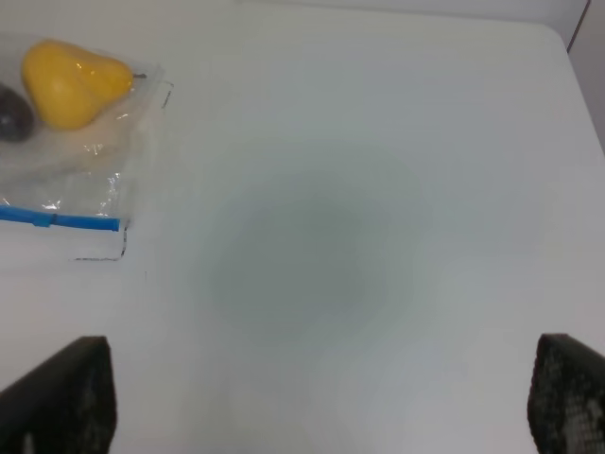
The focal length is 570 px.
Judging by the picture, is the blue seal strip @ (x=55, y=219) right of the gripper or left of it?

left

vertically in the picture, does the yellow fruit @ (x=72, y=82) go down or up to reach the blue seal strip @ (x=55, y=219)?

down

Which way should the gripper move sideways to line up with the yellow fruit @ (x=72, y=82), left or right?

left

